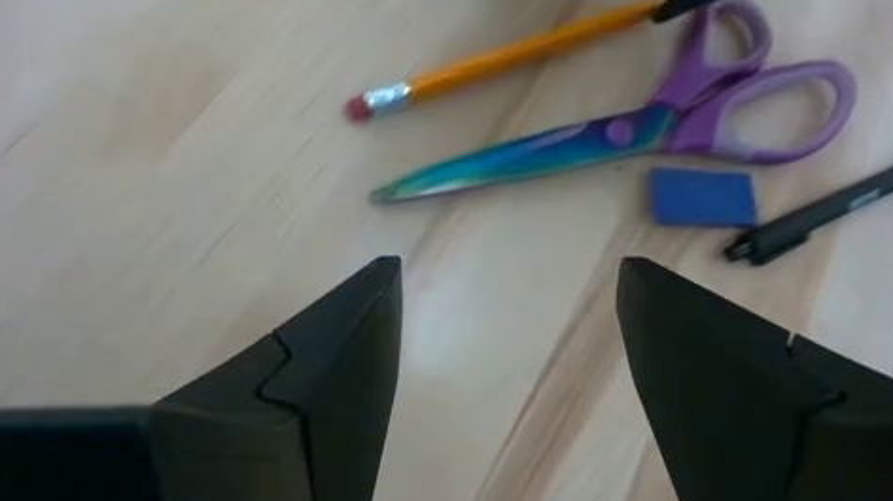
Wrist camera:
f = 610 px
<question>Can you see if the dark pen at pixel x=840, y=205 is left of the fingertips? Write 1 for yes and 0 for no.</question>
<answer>0</answer>
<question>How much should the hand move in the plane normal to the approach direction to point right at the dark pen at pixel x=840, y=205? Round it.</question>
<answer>The in-plane displacement from the gripper axis to the dark pen at pixel x=840, y=205 amounts to 15 centimeters right and 4 centimeters down.</answer>
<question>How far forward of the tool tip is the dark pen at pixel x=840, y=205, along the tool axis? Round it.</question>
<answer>The remaining forward travel before the fingers are even with the dark pen at pixel x=840, y=205 is 13 centimeters.</answer>
